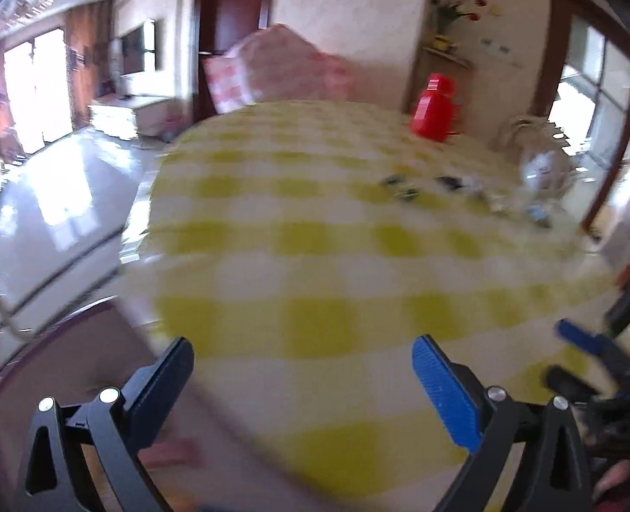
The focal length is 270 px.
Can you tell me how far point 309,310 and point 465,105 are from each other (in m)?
1.74

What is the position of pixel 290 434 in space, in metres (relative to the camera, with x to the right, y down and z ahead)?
(-0.015, 0.119, 0.149)

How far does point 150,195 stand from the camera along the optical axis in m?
0.32

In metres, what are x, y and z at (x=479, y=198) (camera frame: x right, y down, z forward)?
(0.355, -0.126, 0.489)

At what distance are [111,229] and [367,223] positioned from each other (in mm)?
1749

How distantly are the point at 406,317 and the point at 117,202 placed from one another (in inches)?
84.27

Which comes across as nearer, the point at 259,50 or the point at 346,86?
the point at 259,50

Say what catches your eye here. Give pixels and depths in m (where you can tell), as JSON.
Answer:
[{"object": "clear bag", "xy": [542, 174]}, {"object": "red bottle", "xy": [432, 108], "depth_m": 0.717}, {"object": "yellow-checked table", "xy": [326, 248], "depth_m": 0.289}, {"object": "purple-rimmed box", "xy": [66, 360]}]

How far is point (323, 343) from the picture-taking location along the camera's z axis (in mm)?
204

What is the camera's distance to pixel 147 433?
2.23 inches

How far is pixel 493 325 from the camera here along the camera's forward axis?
241 mm

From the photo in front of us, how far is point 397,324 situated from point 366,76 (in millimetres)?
1528

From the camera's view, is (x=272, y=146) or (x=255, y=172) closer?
(x=255, y=172)

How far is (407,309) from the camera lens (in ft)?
0.80

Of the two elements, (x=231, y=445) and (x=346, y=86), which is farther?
(x=346, y=86)

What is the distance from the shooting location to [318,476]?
0.427 feet

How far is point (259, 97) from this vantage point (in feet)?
3.54

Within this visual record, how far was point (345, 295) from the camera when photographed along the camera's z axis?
0.24 meters
